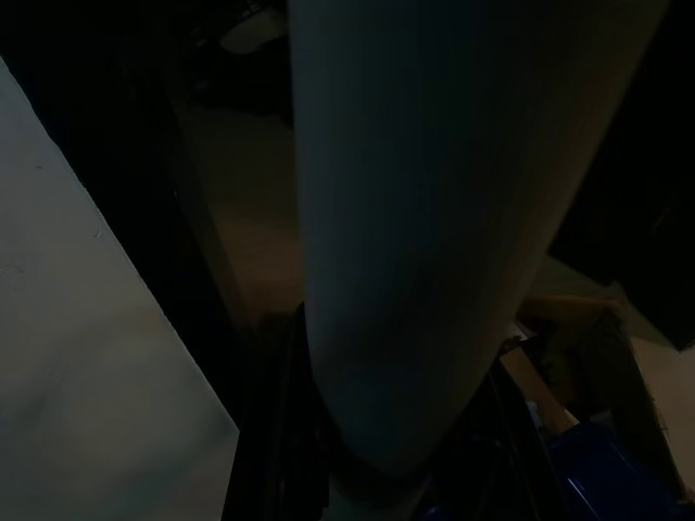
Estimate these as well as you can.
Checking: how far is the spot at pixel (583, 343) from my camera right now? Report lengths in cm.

approximately 80.9 cm

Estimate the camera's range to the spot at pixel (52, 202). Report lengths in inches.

approximately 7.3 in

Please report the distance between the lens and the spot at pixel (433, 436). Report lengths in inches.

approximately 2.9 in

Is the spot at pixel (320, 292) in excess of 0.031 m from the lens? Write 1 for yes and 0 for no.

1

